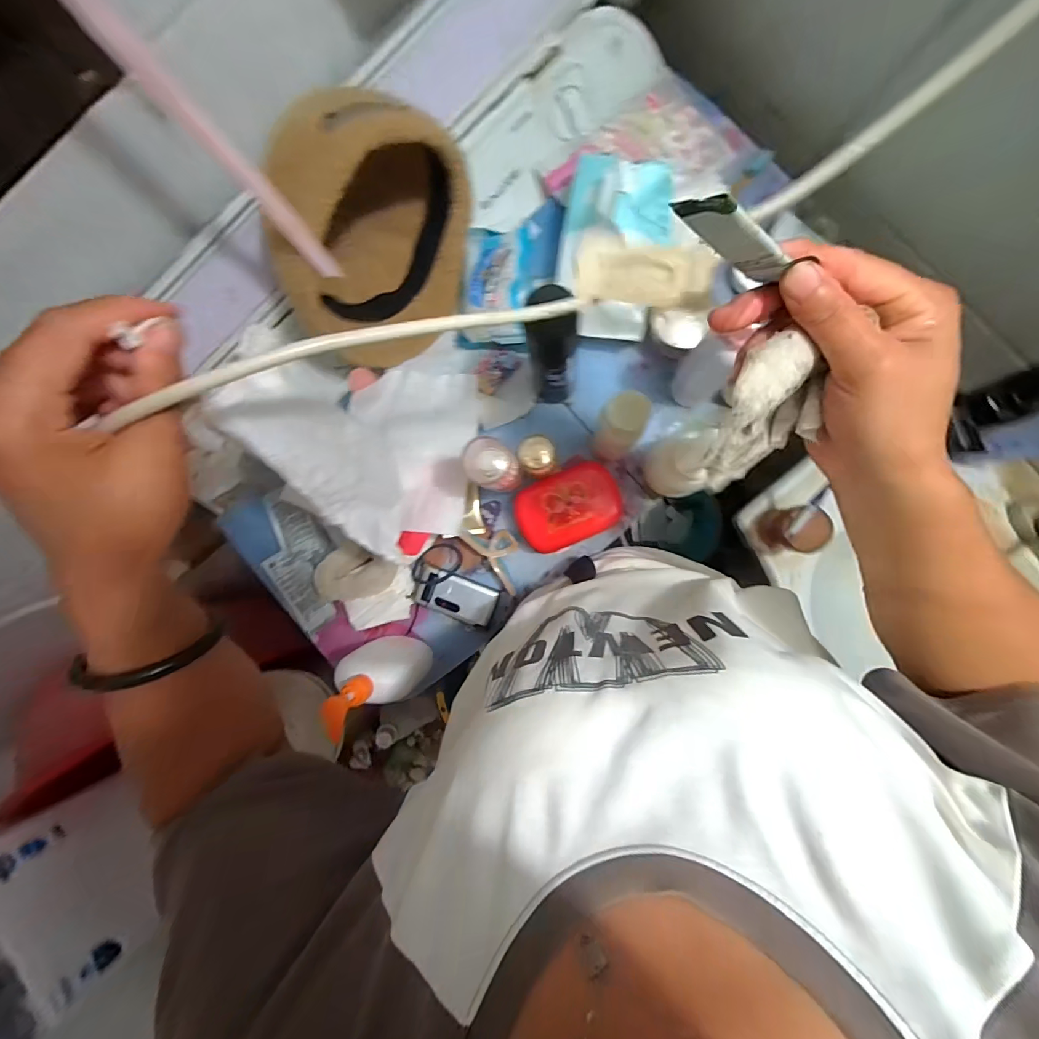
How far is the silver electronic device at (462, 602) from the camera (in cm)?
55.9
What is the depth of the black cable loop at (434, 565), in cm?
56.6
